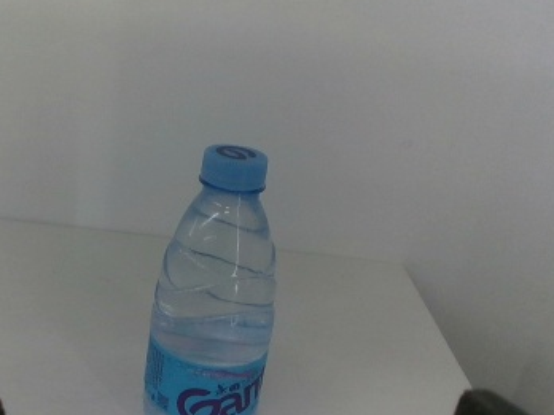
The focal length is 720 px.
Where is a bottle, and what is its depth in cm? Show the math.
Position in the image: (210, 333)
Opposite edges: (157, 290), (273, 308)
Apparent size = sqrt((273 - 157)**2 + (308 - 290)**2) = 117 px
Real size ~ 6.2 cm
Depth = focal length * real size / apparent size = 720 * 6.2 / 117 = 38.2 cm
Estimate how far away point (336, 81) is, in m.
0.59
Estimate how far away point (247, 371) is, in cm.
37.0
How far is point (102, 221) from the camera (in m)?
0.65
